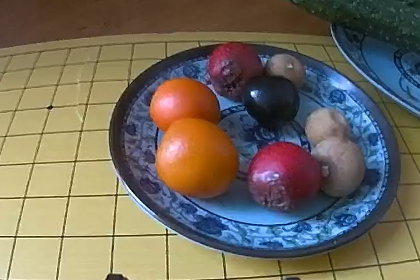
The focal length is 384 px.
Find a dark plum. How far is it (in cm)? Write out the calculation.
Pixel: (270, 99)
Edges: (242, 96), (298, 108)
Size in the image = √((298 - 242)² + (108 - 96)²) = 57 px
True size ≈ 3.0 cm
Distance = focal length × true size / size in the image = 384 × 3.0 / 57 = 20.2 cm
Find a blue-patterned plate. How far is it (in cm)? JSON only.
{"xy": [367, 216], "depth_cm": 15.7}
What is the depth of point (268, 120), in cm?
19.2
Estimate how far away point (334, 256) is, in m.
0.160
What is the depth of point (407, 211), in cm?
17.6
